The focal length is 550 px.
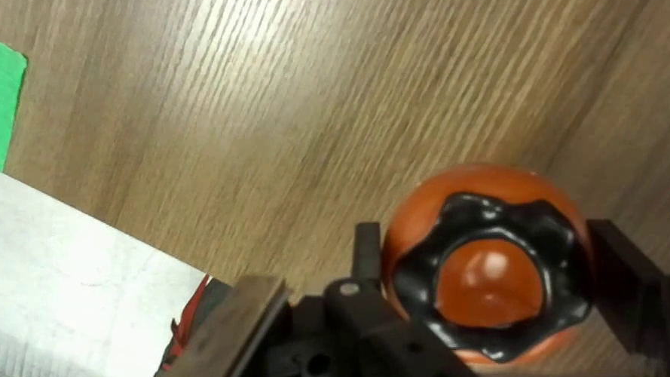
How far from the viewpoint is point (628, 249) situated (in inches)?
5.37

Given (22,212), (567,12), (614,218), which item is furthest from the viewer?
(22,212)

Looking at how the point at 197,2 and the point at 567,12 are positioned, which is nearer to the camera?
the point at 567,12

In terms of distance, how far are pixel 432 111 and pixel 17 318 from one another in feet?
4.260

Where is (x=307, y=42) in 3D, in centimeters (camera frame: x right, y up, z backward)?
(-1.1, 6.1, -23.5)

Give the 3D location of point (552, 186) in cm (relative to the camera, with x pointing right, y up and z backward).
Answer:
(5.7, 0.1, -14.0)

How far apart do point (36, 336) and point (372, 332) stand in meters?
1.371

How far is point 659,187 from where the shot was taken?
22.6 cm

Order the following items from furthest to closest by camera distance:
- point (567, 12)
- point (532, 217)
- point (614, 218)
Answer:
point (614, 218) > point (567, 12) > point (532, 217)

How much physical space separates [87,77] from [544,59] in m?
0.199

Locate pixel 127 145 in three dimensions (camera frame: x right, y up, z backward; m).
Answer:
(-0.095, 0.020, -0.267)

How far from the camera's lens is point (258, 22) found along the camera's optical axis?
0.236 metres

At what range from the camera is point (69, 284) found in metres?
1.204

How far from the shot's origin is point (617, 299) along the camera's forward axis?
0.136m

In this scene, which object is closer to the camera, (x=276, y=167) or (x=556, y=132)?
(x=556, y=132)

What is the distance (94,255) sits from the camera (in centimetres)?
116.4

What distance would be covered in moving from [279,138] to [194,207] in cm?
5.6

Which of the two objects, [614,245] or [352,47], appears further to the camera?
[352,47]

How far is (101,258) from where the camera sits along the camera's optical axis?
1.161m

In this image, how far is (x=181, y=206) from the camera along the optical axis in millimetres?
271

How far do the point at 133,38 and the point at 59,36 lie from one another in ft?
0.112

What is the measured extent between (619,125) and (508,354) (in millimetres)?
132

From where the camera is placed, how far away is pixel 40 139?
0.903 feet
